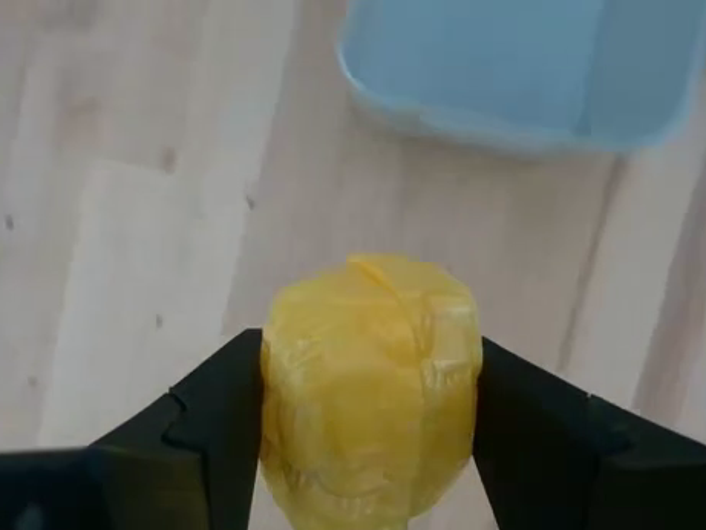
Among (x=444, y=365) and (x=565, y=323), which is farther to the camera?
(x=565, y=323)

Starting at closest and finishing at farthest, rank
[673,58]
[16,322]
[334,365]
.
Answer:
[334,365] → [673,58] → [16,322]

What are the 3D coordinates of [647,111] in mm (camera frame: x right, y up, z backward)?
(130, 68, -226)

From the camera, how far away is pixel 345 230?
271 millimetres

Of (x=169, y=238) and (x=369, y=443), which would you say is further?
(x=169, y=238)

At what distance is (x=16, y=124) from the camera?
0.862 feet

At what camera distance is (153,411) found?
68mm

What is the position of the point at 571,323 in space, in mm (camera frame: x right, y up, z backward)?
(120, -32, -278)

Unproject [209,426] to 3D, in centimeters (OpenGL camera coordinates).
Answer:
(-1.9, -2.1, -6.4)

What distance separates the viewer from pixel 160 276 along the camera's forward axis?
0.883 feet

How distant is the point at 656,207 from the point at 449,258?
4.52 inches

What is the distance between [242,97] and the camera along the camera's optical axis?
0.267 metres

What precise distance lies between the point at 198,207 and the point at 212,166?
2.4 centimetres

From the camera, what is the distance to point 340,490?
0.271ft

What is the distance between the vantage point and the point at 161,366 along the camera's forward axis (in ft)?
0.890

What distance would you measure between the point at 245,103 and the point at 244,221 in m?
0.064

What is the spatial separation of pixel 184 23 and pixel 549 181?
215mm

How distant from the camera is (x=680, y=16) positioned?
225mm

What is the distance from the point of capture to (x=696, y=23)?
0.214 m

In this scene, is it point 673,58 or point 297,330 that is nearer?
point 297,330

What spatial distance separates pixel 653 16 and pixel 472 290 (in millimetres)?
156

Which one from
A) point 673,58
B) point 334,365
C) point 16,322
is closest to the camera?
point 334,365
